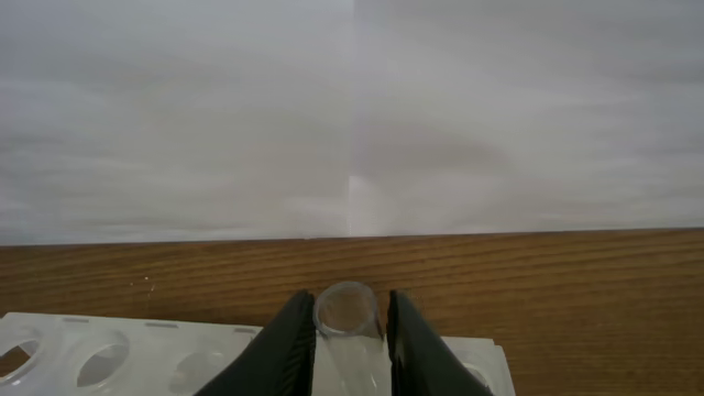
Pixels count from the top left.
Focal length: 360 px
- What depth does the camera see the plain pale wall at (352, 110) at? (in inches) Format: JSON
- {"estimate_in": 9.0}
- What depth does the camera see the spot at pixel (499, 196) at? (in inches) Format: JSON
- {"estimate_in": 10.8}
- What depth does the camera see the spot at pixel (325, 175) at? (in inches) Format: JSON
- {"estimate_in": 10.1}
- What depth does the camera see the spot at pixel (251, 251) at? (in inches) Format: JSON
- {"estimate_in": 11.1}
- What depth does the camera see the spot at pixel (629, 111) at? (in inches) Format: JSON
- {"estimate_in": 9.3}
